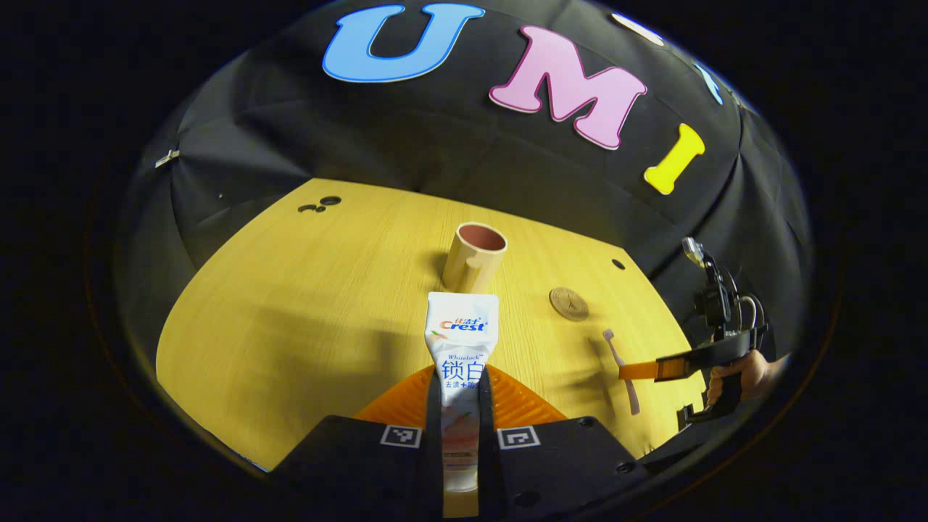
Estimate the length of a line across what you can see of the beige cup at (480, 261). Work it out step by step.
Real size ≈ 7.5 cm
Edge pixels: (449, 251), (498, 268)
Size in pixels = √((498 − 449)² + (268 − 251)²) = 52 px
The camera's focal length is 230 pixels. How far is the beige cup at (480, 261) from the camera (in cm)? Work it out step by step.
Depth = focal length × real size / size in pixels = 230 × 7.5 / 52 = 33.2 cm
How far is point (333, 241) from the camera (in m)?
0.368
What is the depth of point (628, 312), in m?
0.446
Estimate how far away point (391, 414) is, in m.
0.080
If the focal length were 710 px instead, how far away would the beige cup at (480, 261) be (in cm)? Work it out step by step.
Depth = focal length × real size / size in pixels = 710 × 7.5 / 52 = 102.4 cm
